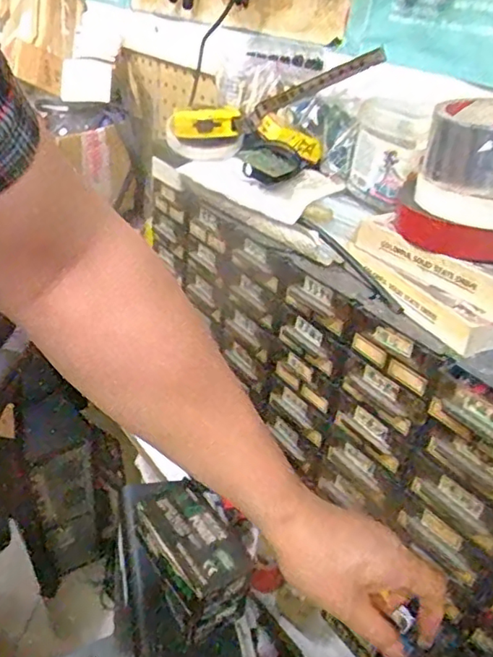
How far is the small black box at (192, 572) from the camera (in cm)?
40.7
